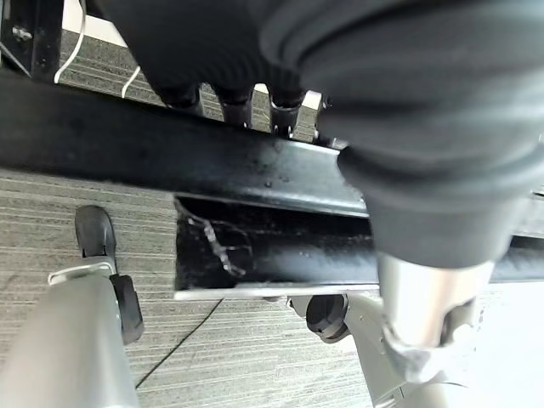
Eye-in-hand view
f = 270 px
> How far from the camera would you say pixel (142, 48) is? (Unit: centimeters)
6.6 centimetres.
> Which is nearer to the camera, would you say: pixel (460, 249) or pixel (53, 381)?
Pixel (460, 249).
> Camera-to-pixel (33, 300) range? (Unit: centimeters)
56.6 centimetres.
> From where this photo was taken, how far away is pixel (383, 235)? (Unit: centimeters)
7.4 centimetres.
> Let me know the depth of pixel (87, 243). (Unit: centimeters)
55.3 centimetres.
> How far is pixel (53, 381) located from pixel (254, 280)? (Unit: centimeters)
19.9 centimetres.
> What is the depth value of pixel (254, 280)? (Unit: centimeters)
10.4 centimetres.
